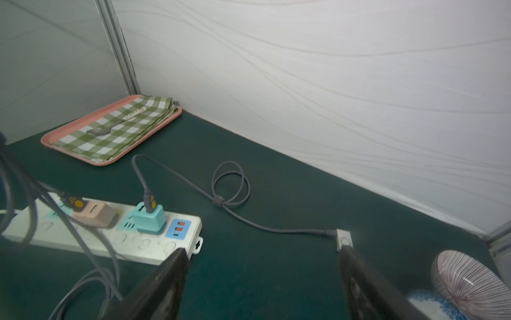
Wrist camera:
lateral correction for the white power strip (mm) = 211 left
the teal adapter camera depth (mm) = 300
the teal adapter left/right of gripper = left
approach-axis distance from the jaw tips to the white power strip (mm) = 141
